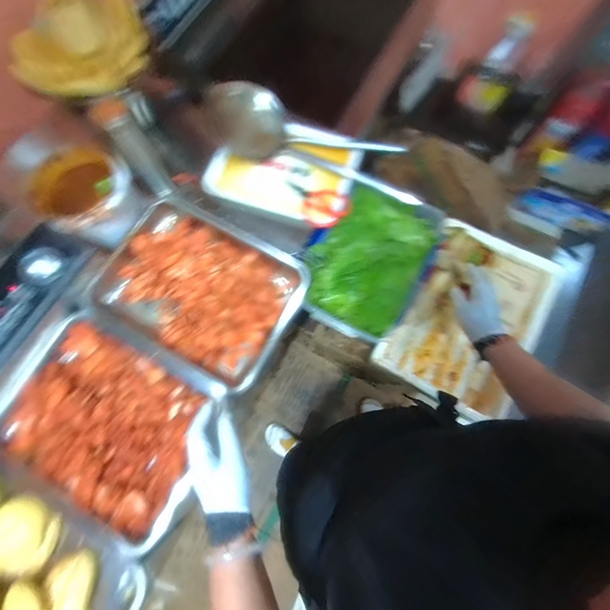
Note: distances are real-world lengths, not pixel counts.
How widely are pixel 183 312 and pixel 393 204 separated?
21.84 inches

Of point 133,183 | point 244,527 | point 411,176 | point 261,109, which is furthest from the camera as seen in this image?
point 411,176

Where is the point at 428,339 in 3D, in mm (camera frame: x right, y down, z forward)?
(332, 93, 802)

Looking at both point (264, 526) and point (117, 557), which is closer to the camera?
point (117, 557)

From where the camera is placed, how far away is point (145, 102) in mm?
797

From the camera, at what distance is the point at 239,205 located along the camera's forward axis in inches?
28.55

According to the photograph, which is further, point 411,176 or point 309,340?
point 411,176

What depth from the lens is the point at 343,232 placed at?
0.733m

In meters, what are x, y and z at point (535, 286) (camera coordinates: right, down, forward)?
(0.604, -0.047, 0.781)

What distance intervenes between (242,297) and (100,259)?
0.323 meters

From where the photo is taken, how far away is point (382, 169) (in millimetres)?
1885

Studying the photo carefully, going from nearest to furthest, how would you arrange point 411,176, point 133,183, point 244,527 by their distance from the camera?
point 244,527
point 133,183
point 411,176

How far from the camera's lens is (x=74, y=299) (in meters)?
0.623

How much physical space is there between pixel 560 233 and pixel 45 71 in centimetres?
219.1

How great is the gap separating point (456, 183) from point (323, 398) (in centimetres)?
138.0

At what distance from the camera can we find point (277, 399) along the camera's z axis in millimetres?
1450

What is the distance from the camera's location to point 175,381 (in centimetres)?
58.3

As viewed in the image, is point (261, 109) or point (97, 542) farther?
point (261, 109)

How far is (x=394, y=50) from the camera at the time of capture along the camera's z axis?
48.35 inches

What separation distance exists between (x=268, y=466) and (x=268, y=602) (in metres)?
1.115

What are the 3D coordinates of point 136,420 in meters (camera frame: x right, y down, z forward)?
(-0.324, 0.222, 0.574)

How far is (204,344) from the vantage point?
617 millimetres

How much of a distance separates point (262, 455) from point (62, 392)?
0.984m
